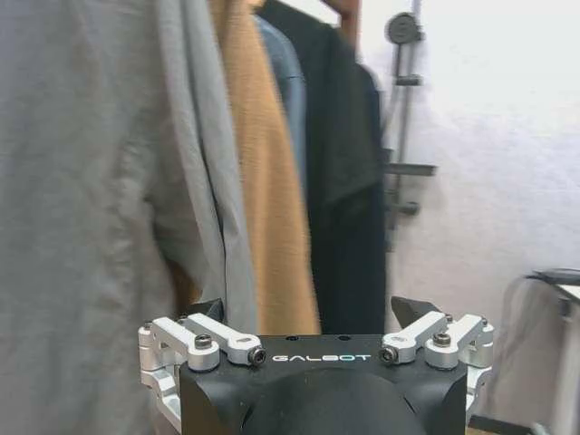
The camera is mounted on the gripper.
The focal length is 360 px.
[request] Does the surface at column 360, row 230 lie farther from the camera than the surface at column 541, row 337? Return JSON.
[reply] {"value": false}
[request] What's the range from the camera to the surface at column 473, row 253? In m, please. Return JSON.
[reply] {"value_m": 1.54}
[request] Tell me the distance from the camera to the surface at column 459, row 82. In m, please. Return JSON.
[reply] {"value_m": 1.50}
[request] Measure the straight-line distance from the surface at column 473, row 253 to the surface at column 360, row 230. In m, please. Return JSON.
[reply] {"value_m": 1.28}
[request] For this image, determine the depth of the surface at column 486, row 269. In m, please. Return JSON.
[reply] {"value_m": 1.53}
[request] Estimate the distance that separates the surface at column 454, row 121 and the surface at column 498, row 399. In m, please. Return JSON.
[reply] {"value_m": 1.21}
[request] Tell me the distance from the viewpoint to the surface at column 454, row 121. In m, please. Return JSON.
[reply] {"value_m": 1.52}
